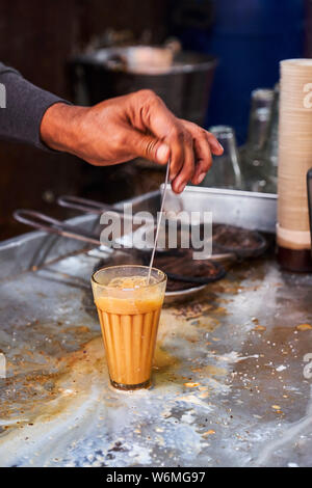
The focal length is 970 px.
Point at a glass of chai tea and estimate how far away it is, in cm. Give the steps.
Position in the image: (129, 321)
Edges: (128, 265), (130, 388)
Size in pixels = √((130 − 128)² + (388 − 265)²) = 123 px
True size ≈ 9.9 cm
Depth = focal length × true size / size in pixels = 970 × 9.9 / 123 = 78.1 cm
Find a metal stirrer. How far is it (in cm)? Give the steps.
Position in the image: (159, 220)
Edges: (148, 283), (170, 160)
Size in pixels = √((170 − 148)² + (283 − 160)²) = 125 px
True size ≈ 10.3 cm
Depth = focal length × true size / size in pixels = 970 × 10.3 / 125 = 79.9 cm
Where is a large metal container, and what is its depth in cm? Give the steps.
Position in the image: (146, 74)
Edges: (71, 70), (211, 83)
Size in pixels = √((211 − 71)² + (83 − 70)²) = 141 px
True size ≈ 32.3 cm
Depth = focal length × true size / size in pixels = 970 × 32.3 / 141 = 222.2 cm
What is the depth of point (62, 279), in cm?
100.7
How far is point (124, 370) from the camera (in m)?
0.777
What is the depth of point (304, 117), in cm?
98.0
